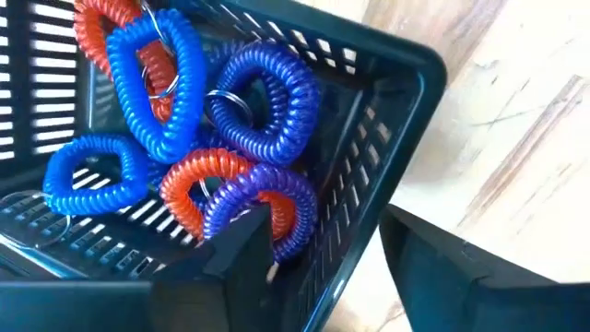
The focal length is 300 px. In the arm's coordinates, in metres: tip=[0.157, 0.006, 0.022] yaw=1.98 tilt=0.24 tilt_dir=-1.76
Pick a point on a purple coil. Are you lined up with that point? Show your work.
Purple coil: at (275, 148)
Going straight down, the gripper lands at: (324, 220)
Error right in the picture ≈ -0.015 m
Error up in the picture ≈ 0.028 m
Picture right, in the arm's axes = (cos(yaw), sin(yaw)) = (cos(1.98), sin(1.98)) = (-0.398, 0.917)
Picture up, in the arm's axes = (-sin(yaw), cos(yaw)) = (-0.917, -0.398)
Move = error right * picture right + error up * picture up = -0.015 * (-0.398, 0.917) + 0.028 * (-0.917, -0.398) = (-0.020, -0.025) m
Target = tip + move = (0.157, 0.006) + (-0.020, -0.025) = (0.137, -0.019) m
Distance to move = sqrt((-0.020)^2 + (-0.025)^2) = 0.032 m
Lined up (within 0.02 m)? 0.032 >= 0.02, so no
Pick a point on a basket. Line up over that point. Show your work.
Basket: at (127, 247)
Going straight down, the gripper lands at: (324, 220)
Error right in the picture ≈ -0.084 m
Error up in the picture ≈ -0.017 m
Picture right, in the arm's axes = (cos(yaw), sin(yaw)) = (cos(1.98), sin(1.98)) = (-0.398, 0.917)
Picture up, in the arm's axes = (-sin(yaw), cos(yaw)) = (-0.917, -0.398)
Move = error right * picture right + error up * picture up = -0.084 * (-0.398, 0.917) + (-0.017) * (-0.917, -0.398) = (0.049, -0.070) m
Target = tip + move = (0.157, 0.006) + (0.049, -0.070) = (0.206, -0.064) m
Distance to move = sqrt(0.049^2 + (-0.070)^2) = 0.085 m
Already lined up (within 0.02 m)? 0.085 >= 0.02, so no
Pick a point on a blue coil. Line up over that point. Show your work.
Blue coil: at (70, 202)
Going straight down, the gripper lands at: (324, 220)
Error right in the picture ≈ -0.107 m
Error up in the picture ≈ 0.003 m
Picture right, in the arm's axes = (cos(yaw), sin(yaw)) = (cos(1.98), sin(1.98)) = (-0.398, 0.917)
Picture up, in the arm's axes = (-sin(yaw), cos(yaw)) = (-0.917, -0.398)
Move = error right * picture right + error up * picture up = -0.107 * (-0.398, 0.917) + 0.003 * (-0.917, -0.398) = (0.040, -0.099) m
Target = tip + move = (0.157, 0.006) + (0.040, -0.099) = (0.197, -0.093) m
Distance to move = sqrt(0.040^2 + (-0.099)^2) = 0.107 m
Already lined up (within 0.02 m)? 0.107 >= 0.02, so no
